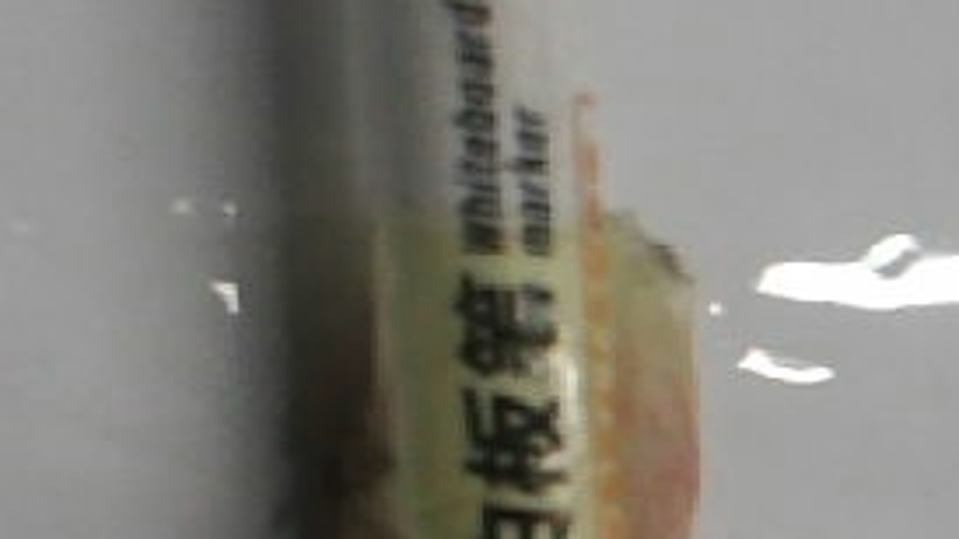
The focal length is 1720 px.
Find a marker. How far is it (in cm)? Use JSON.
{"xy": [495, 225], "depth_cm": 11.0}
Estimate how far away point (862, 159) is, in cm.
15.0
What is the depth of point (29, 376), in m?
0.123
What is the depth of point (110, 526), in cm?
12.7
